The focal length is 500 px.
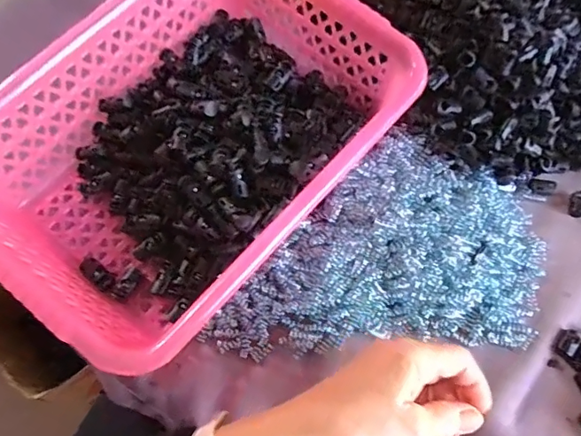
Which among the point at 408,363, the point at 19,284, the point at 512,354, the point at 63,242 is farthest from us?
the point at 63,242

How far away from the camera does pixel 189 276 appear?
0.36 m

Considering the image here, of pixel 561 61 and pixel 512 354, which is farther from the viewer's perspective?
pixel 561 61

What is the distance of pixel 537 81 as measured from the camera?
40.3cm

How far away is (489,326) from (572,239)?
0.10 metres

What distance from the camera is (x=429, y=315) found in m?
0.36

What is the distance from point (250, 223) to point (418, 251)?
124 mm

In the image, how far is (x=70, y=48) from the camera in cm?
37.4

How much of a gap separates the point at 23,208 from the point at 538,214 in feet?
1.32

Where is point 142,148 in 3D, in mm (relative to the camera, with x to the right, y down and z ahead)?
(-111, -49, 390)

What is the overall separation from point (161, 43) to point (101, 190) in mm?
132

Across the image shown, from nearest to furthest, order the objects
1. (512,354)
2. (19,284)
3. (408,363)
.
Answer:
(408,363) → (19,284) → (512,354)

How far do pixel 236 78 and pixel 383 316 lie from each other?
219 millimetres

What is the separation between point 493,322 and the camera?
357 millimetres

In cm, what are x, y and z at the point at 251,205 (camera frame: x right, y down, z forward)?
(-2.6, -0.6, 34.7)

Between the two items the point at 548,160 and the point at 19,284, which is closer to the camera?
the point at 19,284

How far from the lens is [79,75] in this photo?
15.36 inches

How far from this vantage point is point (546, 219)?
1.295 feet

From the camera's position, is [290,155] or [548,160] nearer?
[290,155]

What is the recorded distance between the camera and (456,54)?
1.336ft

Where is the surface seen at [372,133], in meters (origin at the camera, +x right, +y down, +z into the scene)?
(0.056, -0.055, 0.347)

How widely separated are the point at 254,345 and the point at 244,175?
12.1 centimetres

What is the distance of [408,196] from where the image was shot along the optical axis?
15.13 inches
